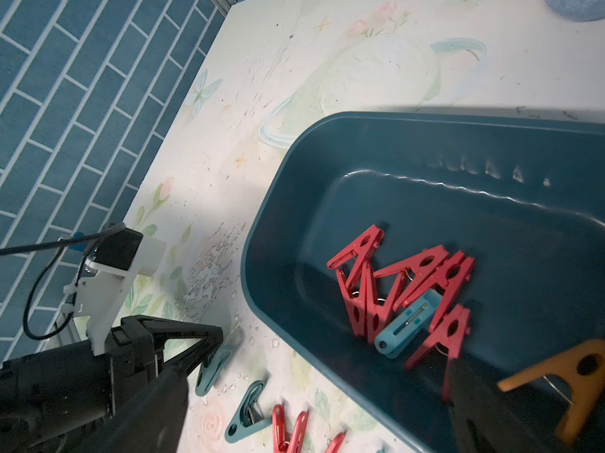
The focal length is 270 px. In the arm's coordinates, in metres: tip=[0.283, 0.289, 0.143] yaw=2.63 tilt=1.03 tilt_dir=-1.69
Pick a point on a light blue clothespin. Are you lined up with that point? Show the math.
Light blue clothespin: pixel (414, 318)
Where the gripper would land, going straight down: (406, 370)
Error right in the picture ≈ 0.013 m
Error up in the picture ≈ 0.030 m
Picture right, in the arm's axes = (cos(yaw), sin(yaw)) = (cos(2.63), sin(2.63)) = (-0.872, 0.490)
Picture up, in the arm's axes = (-sin(yaw), cos(yaw)) = (-0.490, -0.872)
Move = error right × picture right + error up × picture up = 0.013 × (-0.872, 0.490) + 0.030 × (-0.490, -0.872) = (-0.026, -0.020) m
Goal = tip + move = (0.283, 0.289) + (-0.026, -0.020) = (0.257, 0.269) m
Length of the move = √((-0.026)² + (-0.020)²) = 0.033 m
Lined up (within 0.02 m)? 0.033 ≥ 0.02, so no
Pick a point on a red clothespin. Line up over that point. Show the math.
Red clothespin: pixel (360, 249)
Where the gripper would land, going straight down: (406, 370)
Error right in the picture ≈ -0.024 m
Error up in the picture ≈ 0.086 m
Picture right, in the arm's axes = (cos(yaw), sin(yaw)) = (cos(2.63), sin(2.63)) = (-0.872, 0.490)
Picture up, in the arm's axes = (-sin(yaw), cos(yaw)) = (-0.490, -0.872)
Move = error right × picture right + error up × picture up = -0.024 × (-0.872, 0.490) + 0.086 × (-0.490, -0.872) = (-0.021, -0.087) m
Goal = tip + move = (0.283, 0.289) + (-0.021, -0.087) = (0.262, 0.202) m
Length of the move = √((-0.021)² + (-0.087)²) = 0.089 m
Lined up before moving (within 0.02 m)? 0.089 ≥ 0.02, so no
